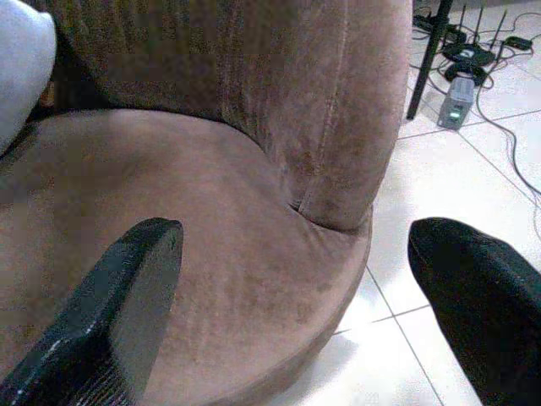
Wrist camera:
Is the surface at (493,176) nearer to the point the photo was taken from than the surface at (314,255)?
no
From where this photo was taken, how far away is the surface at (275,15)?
Close to 45.5 centimeters.
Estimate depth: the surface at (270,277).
Approximately 43.2 centimeters.
